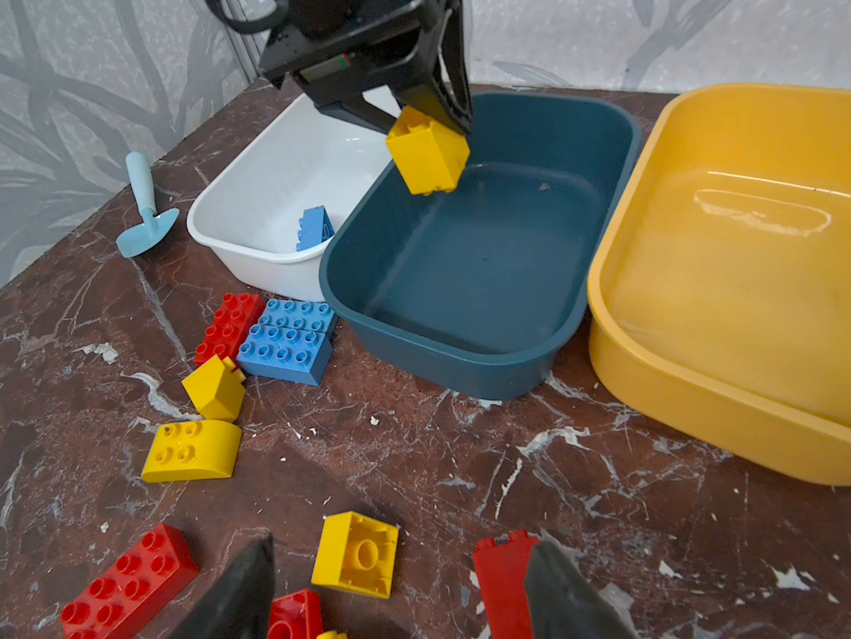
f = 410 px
Q: Exercise: find the lateral displacement from the fingertips to the white tub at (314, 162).
a. left 84 mm
b. right 84 mm
A: a. left 84 mm
Q: I'm aiming for the yellow brick at (358, 541): left or right from here?
a. right
b. left
A: b. left
Q: How far is the blue brick at (289, 355) from the end of the gripper fingers?
a. 1033 mm
b. 218 mm
c. 475 mm
A: b. 218 mm
Q: Up or down in the image to point at the white tub?
a. up
b. down
A: a. up
Q: how far ahead along the gripper direction is the yellow brick at (358, 541)
a. 83 mm
b. 150 mm
c. 46 mm
A: a. 83 mm
